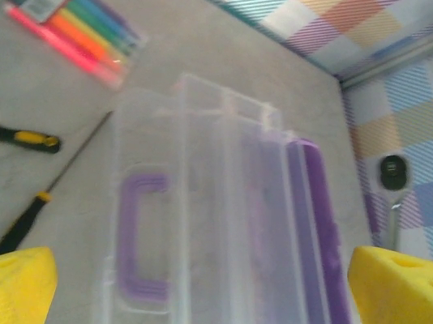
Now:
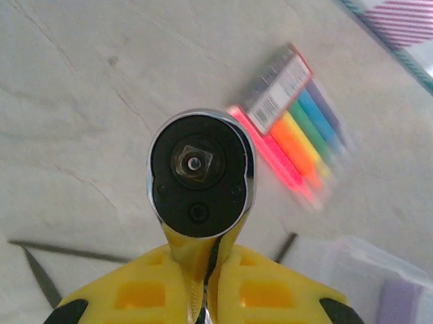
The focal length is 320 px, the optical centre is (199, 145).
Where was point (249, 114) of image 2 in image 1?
[21, 8]
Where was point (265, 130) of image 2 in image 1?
[42, 20]
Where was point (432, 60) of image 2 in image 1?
out of view
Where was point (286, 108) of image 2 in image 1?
[62, 5]
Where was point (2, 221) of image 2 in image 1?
out of view
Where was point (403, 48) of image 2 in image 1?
out of view
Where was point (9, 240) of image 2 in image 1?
out of view
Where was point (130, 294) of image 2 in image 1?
on the gripper
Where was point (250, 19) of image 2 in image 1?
out of view
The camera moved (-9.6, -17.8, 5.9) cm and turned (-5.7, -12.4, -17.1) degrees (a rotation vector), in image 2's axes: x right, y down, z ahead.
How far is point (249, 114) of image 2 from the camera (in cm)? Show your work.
Match in image 1: (21, 8)
Lens distortion: small
Without the rotation = (21, 8) rotated by (5.7, 12.4, 17.1) degrees = (145, -55)
Shift in y = -55 − 114 = -169 px
Pixels from centre = -55 − 145 = -200 px
Depth = (focal length × move down − pixels from centre × move ahead) ÷ shift = (320 × (-17.8) − (-200) × 5.9) ÷ (-169) = (-5696 − (-1180)) ÷ (-169) = -4516 ÷ (-169) = 26.7 cm
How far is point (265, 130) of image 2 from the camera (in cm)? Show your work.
Match in image 1: (42, 20)
Lens distortion: small
Without the rotation = (42, 20) rotated by (5.7, 12.4, 17.1) degrees = (161, -39)
Shift in y = -39 − 130 = -169 px
Pixels from centre = -39 − 145 = -184 px
Depth = (focal length × move down − pixels from centre × move ahead) ÷ shift = (320 × (-17.8) − (-184) × 5.9) ÷ (-169) = (-5696 − (-1085.6)) ÷ (-169) = -4610.4 ÷ (-169) = 27.3 cm
